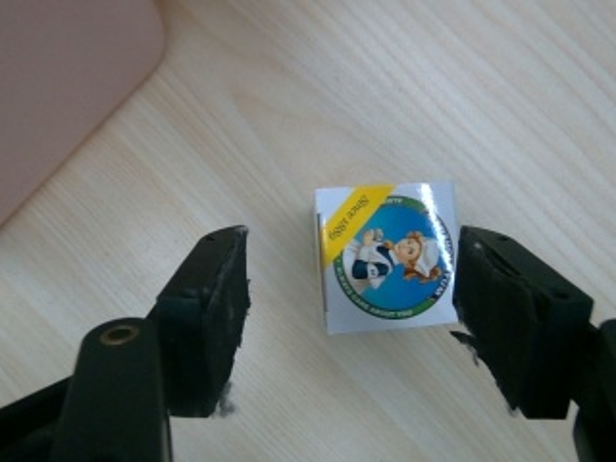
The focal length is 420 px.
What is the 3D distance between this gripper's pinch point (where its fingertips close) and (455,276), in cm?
3.7

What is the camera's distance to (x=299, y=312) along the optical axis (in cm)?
19.1

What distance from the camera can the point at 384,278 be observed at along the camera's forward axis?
0.414 feet

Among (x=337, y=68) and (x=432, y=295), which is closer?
(x=432, y=295)

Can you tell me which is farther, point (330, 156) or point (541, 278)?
point (330, 156)

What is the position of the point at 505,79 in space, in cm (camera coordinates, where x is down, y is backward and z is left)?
(-7.1, -19.5, -9.3)

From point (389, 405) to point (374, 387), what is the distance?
11 mm

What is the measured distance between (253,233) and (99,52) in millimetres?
92

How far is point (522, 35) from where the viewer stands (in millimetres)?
195

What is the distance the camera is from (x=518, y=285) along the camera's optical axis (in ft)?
0.244

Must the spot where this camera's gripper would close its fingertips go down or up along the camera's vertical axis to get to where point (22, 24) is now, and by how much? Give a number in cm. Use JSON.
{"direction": "up", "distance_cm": 6.5}

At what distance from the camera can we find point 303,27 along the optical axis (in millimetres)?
194

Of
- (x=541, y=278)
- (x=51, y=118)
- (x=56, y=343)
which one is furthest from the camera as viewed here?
(x=56, y=343)

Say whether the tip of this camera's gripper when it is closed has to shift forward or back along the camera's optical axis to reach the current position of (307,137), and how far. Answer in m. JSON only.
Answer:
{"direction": "forward", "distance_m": 0.081}

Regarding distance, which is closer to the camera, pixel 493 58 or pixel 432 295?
pixel 432 295

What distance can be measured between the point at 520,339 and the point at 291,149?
14.0 cm

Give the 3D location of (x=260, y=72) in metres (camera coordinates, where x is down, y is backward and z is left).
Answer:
(-0.073, -0.193, 0.022)

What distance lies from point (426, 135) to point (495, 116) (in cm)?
3.4

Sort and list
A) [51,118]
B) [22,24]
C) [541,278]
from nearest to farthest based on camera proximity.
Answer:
[541,278]
[22,24]
[51,118]

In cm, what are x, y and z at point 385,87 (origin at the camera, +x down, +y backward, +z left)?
(-6.7, -19.4, -3.6)

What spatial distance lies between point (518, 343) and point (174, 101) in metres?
0.174

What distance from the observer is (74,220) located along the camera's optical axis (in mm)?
191

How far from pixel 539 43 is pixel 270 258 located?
16.3cm

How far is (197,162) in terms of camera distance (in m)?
0.192

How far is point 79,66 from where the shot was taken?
0.149 meters

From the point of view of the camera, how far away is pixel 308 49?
0.635ft

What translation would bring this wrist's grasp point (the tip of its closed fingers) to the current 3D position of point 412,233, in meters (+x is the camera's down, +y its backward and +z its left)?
(-0.006, -0.015, -0.021)
